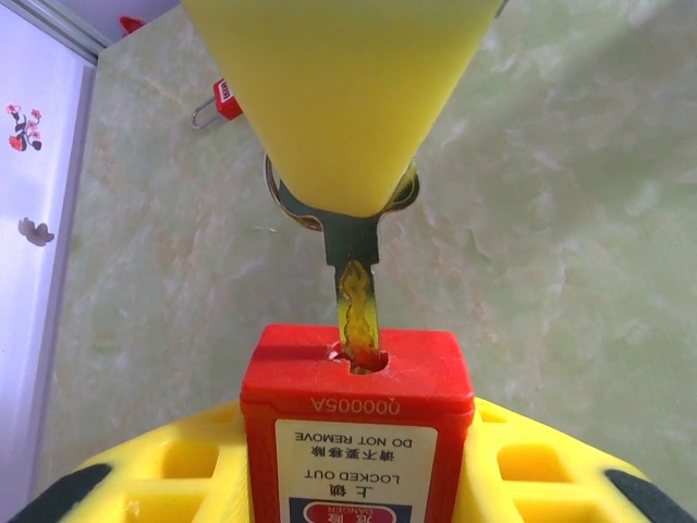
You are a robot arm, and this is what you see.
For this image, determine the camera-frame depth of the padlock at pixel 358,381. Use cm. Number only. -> 7.1
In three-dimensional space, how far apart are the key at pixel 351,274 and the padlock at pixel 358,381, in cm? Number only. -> 1.8
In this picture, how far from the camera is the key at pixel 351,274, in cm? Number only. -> 7.6
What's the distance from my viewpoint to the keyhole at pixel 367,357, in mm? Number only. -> 77
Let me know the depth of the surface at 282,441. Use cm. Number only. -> 7.1
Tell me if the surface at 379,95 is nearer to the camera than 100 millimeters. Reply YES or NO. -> YES
